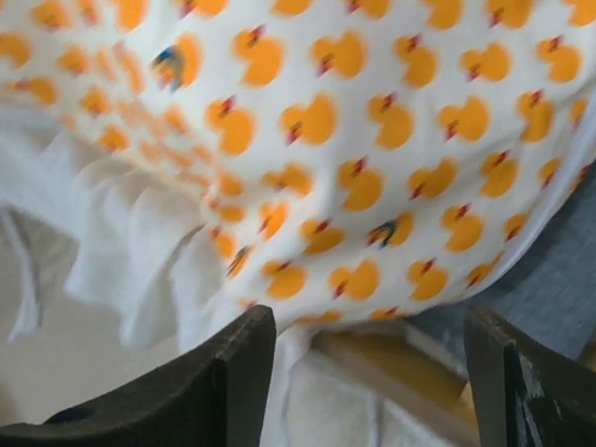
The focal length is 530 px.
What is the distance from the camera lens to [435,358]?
219 mm

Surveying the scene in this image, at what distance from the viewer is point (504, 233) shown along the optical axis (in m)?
0.188

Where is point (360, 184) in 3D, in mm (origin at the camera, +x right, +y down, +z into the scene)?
(21, -13, 174)

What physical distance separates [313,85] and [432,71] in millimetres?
39

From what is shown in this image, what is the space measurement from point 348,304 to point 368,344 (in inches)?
1.18

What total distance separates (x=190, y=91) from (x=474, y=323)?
11.5 centimetres

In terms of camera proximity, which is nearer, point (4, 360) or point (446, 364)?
point (446, 364)

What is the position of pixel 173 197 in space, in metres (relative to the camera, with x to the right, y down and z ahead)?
(-0.055, -0.011, 0.251)

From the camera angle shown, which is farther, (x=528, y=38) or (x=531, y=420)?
(x=528, y=38)

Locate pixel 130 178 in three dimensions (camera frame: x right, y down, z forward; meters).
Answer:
(-0.079, -0.022, 0.270)

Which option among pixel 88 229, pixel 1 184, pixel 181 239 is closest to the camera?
pixel 181 239

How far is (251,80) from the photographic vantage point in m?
0.171

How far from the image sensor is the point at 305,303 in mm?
197

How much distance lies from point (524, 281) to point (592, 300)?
2.7cm

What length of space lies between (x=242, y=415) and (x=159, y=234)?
0.505 feet

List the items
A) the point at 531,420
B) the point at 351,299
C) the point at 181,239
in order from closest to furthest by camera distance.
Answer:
the point at 531,420
the point at 351,299
the point at 181,239

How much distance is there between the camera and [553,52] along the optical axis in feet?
0.553

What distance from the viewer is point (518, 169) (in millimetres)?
180

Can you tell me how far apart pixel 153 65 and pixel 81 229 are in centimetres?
12.7

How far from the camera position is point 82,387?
0.439 m

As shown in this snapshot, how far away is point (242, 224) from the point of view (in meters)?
0.201

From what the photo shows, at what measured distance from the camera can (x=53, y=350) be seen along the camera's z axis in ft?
1.490

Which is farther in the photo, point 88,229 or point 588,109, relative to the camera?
point 88,229
